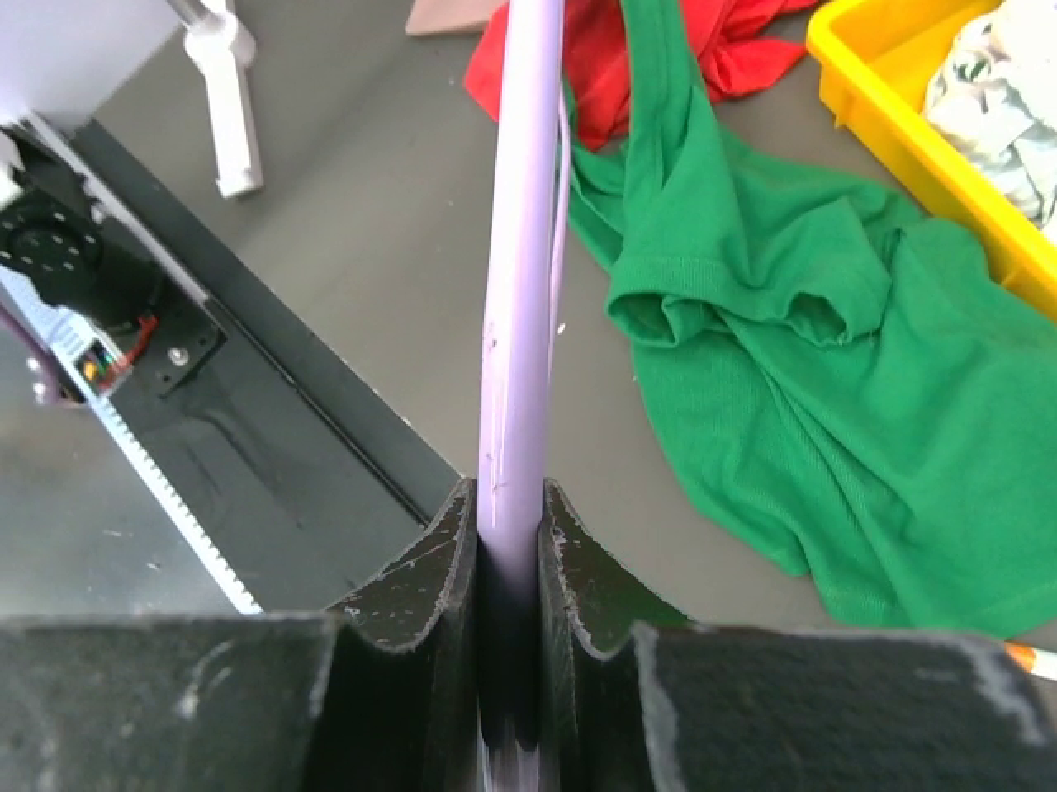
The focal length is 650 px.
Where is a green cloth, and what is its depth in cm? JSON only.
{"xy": [849, 395], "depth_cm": 35.2}
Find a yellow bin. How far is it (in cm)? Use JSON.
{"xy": [879, 50], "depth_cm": 43.4}
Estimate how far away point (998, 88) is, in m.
0.353
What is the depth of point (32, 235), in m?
0.411
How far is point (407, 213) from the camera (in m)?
0.503
